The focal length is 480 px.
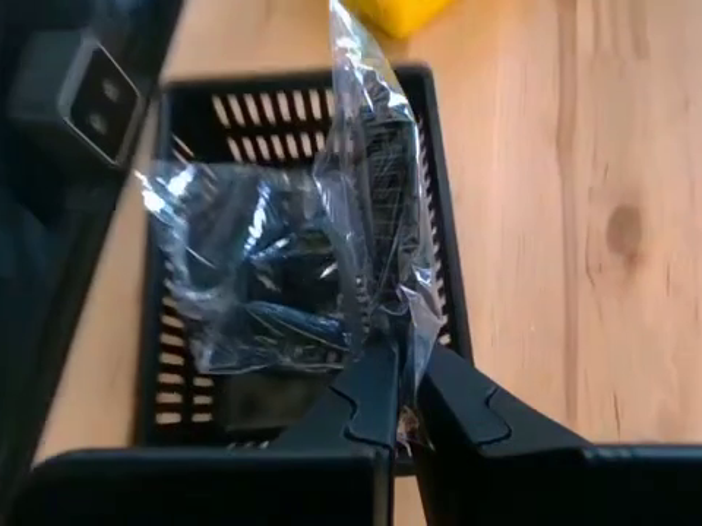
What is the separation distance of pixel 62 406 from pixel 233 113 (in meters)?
0.151

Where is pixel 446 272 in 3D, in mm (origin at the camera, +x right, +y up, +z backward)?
(35, -3, -170)

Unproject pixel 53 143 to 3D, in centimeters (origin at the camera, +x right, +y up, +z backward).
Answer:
(-13.3, 5.3, -21.3)

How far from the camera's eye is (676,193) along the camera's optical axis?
0.754ft

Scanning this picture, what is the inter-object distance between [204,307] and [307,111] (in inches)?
3.92

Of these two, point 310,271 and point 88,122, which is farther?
point 88,122

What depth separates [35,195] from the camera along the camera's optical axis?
0.243 meters

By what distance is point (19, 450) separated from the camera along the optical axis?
205 millimetres

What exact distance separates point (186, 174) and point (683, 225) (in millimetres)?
229

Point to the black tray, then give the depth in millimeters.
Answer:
[174, 395], 184 millimeters

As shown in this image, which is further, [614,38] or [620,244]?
[614,38]

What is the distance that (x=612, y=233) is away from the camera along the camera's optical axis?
0.736 ft

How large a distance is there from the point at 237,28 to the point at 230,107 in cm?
9.1

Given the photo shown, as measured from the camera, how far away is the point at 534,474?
43 millimetres

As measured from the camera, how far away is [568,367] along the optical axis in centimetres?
20.5

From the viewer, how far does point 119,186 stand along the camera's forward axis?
24.0 cm

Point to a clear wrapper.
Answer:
(372, 219)

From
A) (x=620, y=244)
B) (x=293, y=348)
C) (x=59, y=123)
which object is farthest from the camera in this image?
(x=620, y=244)

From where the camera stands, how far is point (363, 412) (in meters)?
0.065
